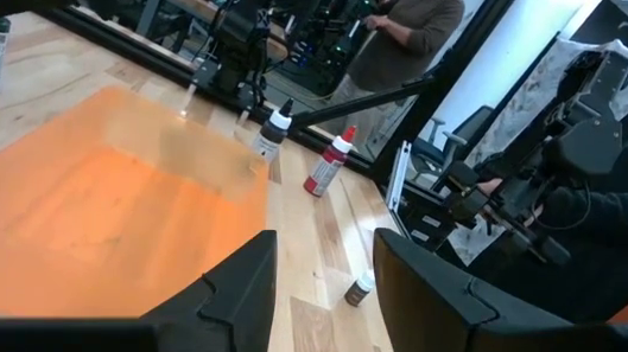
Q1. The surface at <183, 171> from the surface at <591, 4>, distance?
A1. ~413.2 cm

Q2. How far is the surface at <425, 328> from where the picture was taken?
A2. ~7.3 cm

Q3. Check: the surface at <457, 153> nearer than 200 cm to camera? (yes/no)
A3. no

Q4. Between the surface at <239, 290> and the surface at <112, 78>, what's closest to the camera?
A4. the surface at <239, 290>

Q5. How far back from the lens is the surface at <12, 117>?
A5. ~37.8 cm

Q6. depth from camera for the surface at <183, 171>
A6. ~45.5 cm

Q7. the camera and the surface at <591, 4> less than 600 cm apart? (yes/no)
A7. yes

